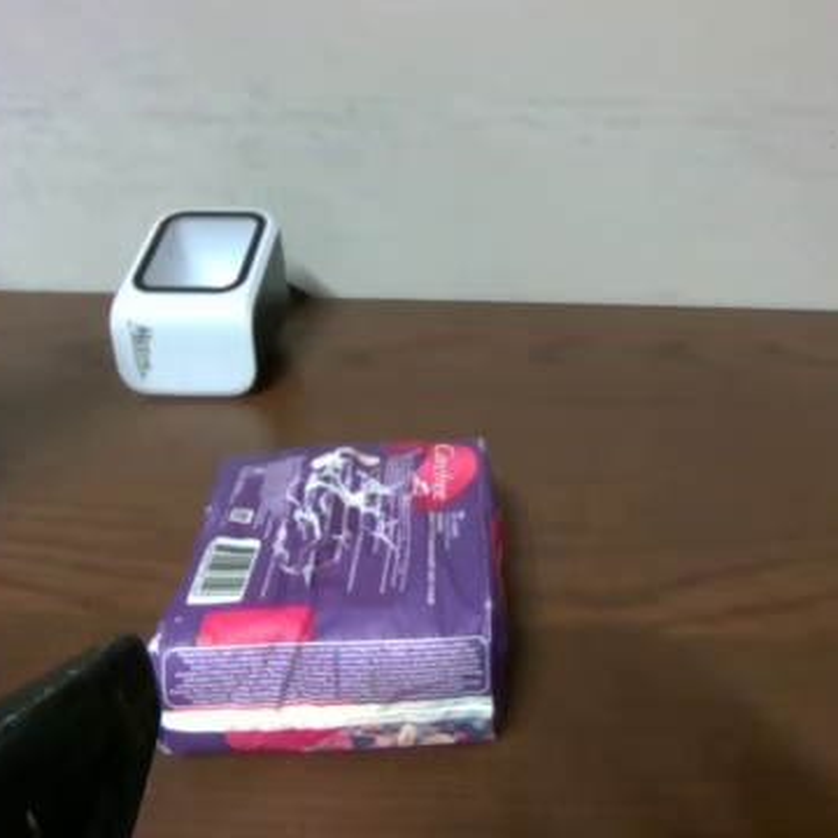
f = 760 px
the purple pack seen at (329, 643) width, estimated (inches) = 4.4
